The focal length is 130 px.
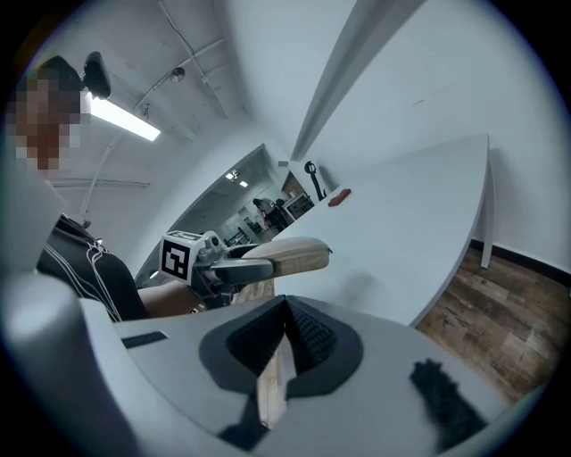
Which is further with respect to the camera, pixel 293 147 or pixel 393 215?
pixel 293 147

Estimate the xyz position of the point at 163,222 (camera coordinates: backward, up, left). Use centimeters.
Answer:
(-234.3, 10.9, 267.4)

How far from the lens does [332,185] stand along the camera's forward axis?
6.152 feet

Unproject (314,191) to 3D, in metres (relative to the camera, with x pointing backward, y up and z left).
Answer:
(-2.514, 0.698, -0.541)

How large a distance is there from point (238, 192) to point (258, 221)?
1194mm

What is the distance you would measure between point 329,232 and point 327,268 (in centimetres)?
19.7

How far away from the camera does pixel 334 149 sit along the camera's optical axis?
1.269 metres

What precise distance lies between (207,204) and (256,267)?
4.854m

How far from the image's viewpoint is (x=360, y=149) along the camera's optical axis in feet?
3.115

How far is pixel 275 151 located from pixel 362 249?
2.585m

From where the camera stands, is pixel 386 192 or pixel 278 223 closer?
pixel 386 192

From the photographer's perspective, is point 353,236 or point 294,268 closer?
point 294,268

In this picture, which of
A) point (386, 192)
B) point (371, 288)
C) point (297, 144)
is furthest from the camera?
point (297, 144)

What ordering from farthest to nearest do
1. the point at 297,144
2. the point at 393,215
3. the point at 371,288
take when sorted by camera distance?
the point at 297,144 → the point at 393,215 → the point at 371,288

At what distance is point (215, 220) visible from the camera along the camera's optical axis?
4.302 m

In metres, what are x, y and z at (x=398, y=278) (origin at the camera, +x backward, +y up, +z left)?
(-0.174, -0.082, -0.181)

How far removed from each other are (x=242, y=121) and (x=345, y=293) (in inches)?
123.50

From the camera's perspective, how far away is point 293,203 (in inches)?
161.88

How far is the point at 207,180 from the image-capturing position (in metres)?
2.320

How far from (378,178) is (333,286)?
0.636 m

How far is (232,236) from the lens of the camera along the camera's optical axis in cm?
445.5

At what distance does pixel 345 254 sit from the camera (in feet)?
1.058

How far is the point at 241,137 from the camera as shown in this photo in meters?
2.252
